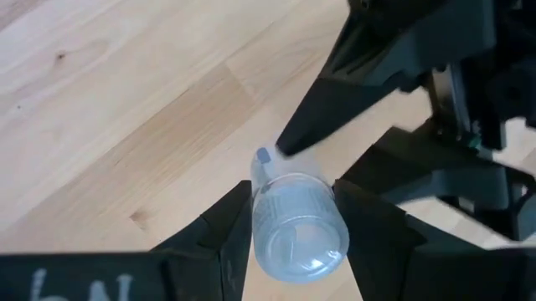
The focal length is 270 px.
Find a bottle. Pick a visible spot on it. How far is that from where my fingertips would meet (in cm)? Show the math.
Where the fingertips would meet: at (294, 196), depth ≈ 10.9 cm
Bottle: at (300, 230), depth ≈ 8.3 cm
Forward = object depth - fingertip depth = 8.3 - 10.9 = -2.6 cm
Right of the fingertips ≈ -0.1 cm
Down from the fingertips ≈ 0.6 cm
Total distance = sqrt(forward^2 + right^2 + down^2) = sqrt((-2.6)^2 + (-0.1)^2 + 0.6^2) = 2.7 cm
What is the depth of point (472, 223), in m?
0.303
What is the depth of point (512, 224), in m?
0.127
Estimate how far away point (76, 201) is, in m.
0.196
